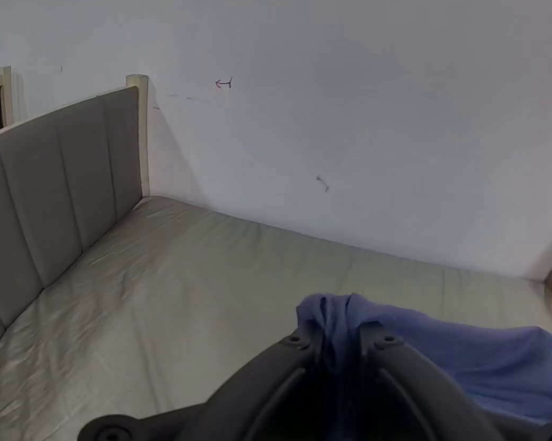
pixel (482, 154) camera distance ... 68.6cm
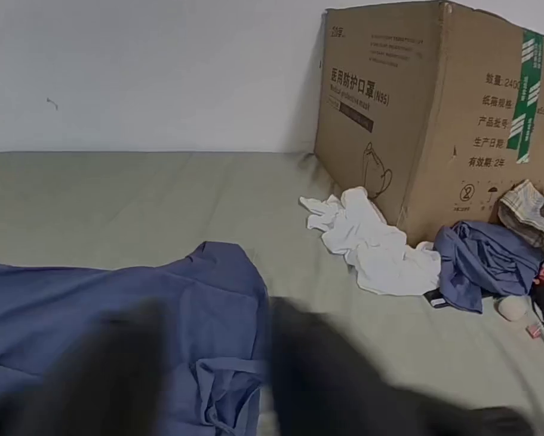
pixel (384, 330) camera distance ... 50.7cm
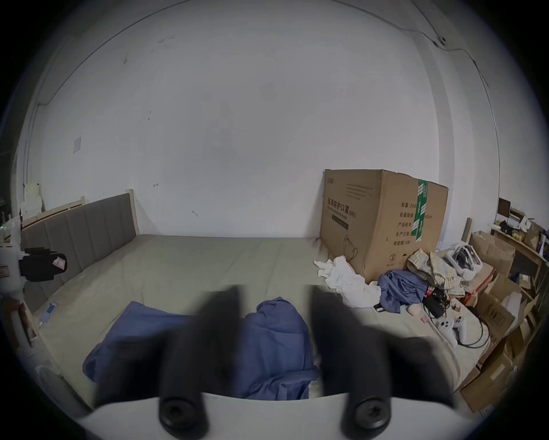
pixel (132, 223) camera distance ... 101.0cm
